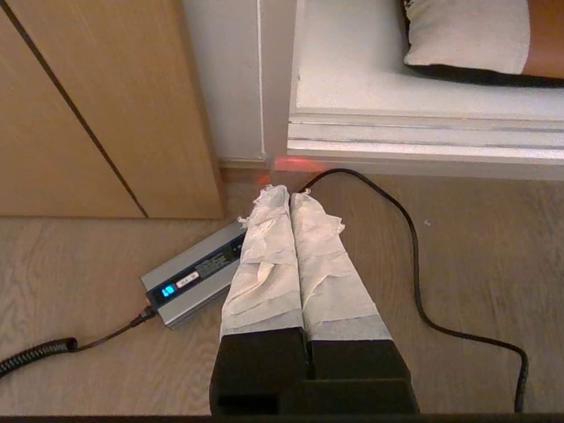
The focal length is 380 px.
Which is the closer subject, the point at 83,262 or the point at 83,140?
the point at 83,140

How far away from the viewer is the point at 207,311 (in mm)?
711

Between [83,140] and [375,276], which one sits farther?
[375,276]

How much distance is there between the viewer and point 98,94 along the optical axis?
452 millimetres

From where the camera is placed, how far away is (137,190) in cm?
66.5

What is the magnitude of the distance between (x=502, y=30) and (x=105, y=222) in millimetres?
879

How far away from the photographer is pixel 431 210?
32.46 inches

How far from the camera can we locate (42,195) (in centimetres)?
67.4

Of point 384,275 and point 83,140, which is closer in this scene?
point 83,140

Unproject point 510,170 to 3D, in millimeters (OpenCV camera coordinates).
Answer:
(476, -85, 842)

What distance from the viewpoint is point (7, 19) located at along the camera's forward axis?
1.168ft

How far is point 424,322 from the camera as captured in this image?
0.724 metres

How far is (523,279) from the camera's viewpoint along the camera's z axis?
0.768m

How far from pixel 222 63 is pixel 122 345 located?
20.66 inches

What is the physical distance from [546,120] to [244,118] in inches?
24.93

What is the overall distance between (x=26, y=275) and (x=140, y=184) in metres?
0.331

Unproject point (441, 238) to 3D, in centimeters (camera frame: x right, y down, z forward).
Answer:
(31.8, 5.5, 79.8)

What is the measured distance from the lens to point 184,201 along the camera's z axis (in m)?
0.705

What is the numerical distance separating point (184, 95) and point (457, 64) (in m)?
0.577

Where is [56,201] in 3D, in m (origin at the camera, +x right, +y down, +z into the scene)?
(-0.434, -0.019, 0.694)

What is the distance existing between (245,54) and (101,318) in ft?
1.772
